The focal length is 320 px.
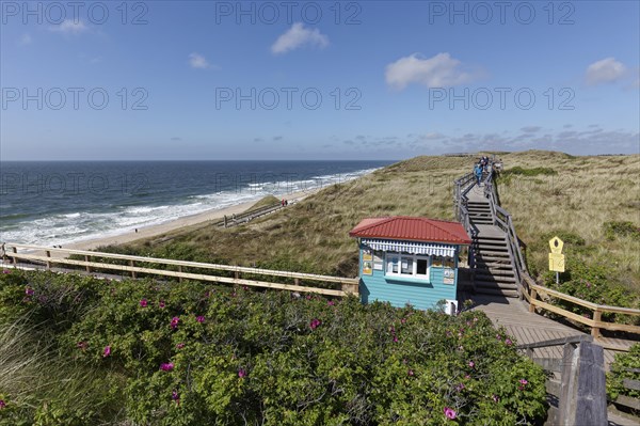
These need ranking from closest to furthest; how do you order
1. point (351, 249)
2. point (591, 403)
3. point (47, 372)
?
point (591, 403) → point (47, 372) → point (351, 249)

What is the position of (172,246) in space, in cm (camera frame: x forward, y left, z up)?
(1412, 652, -146)

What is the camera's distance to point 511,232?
1396 cm

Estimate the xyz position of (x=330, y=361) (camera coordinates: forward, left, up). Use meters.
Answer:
(4.52, -0.14, -2.09)

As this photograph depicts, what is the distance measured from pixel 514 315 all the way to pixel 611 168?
112 ft

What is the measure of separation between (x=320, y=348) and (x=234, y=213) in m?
40.4

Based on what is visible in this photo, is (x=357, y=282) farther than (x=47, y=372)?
Yes

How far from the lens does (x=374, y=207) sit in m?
25.7

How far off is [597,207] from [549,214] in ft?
11.4

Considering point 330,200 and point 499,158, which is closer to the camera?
point 330,200

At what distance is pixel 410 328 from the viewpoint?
6.32m

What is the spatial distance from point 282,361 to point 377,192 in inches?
1076

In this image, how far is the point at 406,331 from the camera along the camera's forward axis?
20.1ft

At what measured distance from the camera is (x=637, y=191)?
69.4 ft

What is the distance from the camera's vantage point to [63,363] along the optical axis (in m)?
5.20

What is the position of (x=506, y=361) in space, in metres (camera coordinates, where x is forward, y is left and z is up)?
(4.80, -2.79, -2.23)

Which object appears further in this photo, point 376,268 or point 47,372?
point 376,268

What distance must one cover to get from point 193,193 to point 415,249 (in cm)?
7199

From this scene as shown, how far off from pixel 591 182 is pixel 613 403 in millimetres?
26372

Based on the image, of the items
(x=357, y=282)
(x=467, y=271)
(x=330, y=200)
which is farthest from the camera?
(x=330, y=200)

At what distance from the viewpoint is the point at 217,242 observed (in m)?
21.3

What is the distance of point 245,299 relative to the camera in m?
7.23

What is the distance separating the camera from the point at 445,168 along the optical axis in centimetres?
5516
